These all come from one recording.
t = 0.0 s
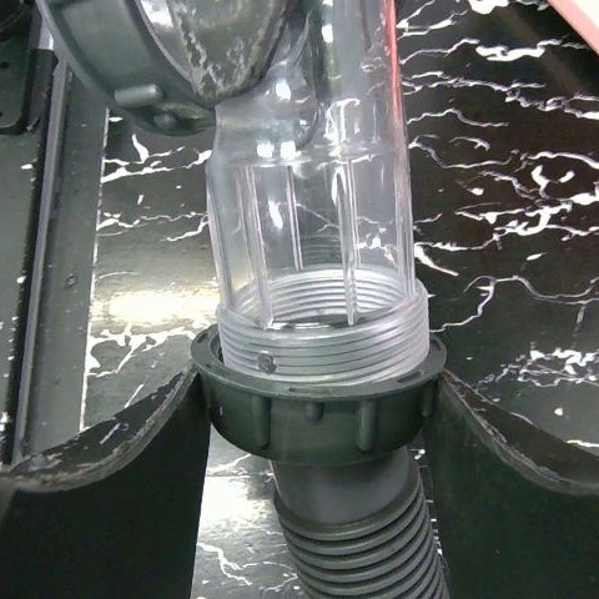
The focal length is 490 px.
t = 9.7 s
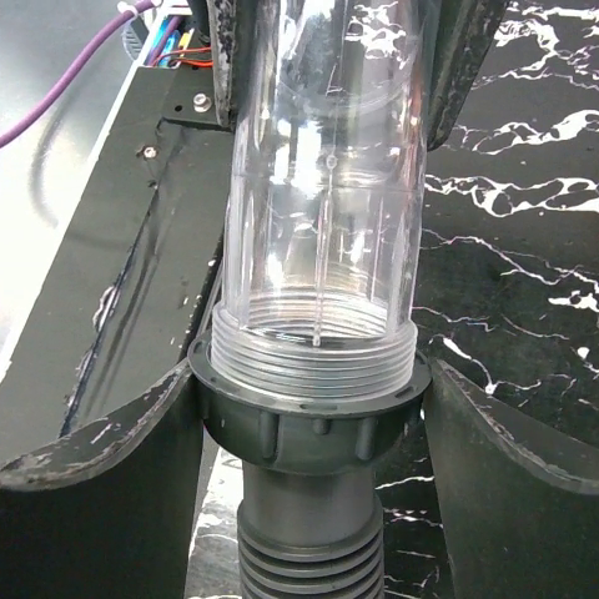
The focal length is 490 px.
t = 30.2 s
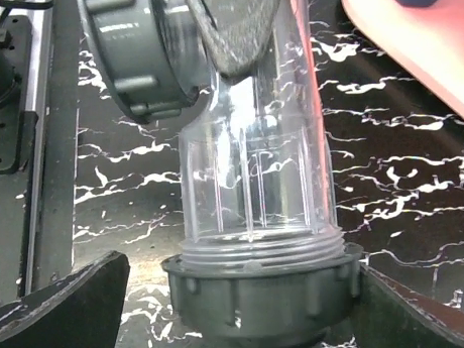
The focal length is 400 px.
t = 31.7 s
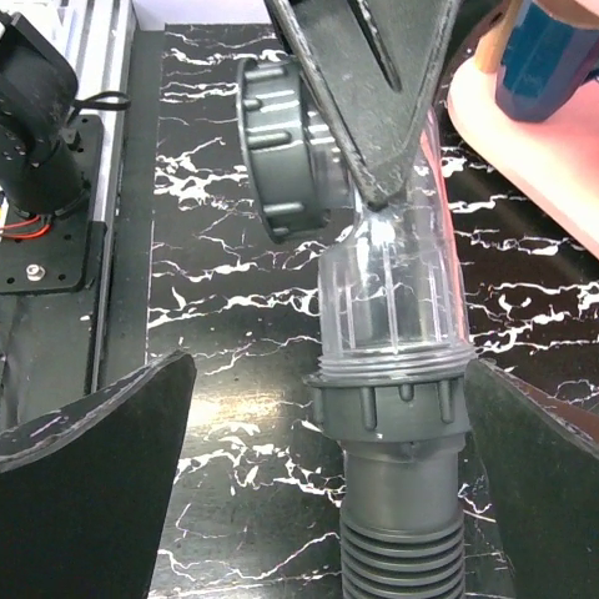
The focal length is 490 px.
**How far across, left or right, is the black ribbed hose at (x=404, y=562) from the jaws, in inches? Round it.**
About 1 inch to the right.

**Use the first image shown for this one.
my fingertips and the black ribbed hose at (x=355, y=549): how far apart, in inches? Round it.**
The fingertips are 2 inches from the black ribbed hose at (x=355, y=549).

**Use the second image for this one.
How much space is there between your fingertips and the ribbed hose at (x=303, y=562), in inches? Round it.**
The gap is 2 inches.

